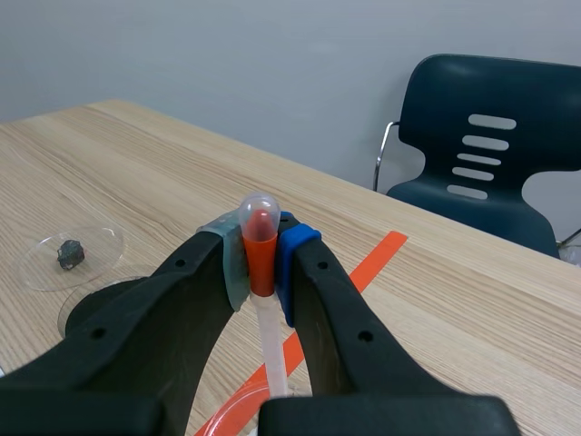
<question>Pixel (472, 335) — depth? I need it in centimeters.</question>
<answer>28.1</answer>
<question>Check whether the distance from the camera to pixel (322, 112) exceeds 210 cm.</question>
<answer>Nope.</answer>
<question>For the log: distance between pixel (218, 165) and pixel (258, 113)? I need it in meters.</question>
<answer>0.601</answer>
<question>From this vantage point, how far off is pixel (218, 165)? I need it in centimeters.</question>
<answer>50.9</answer>
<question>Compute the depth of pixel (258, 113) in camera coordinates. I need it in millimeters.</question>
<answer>1062</answer>
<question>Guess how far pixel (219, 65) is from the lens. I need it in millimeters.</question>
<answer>971</answer>
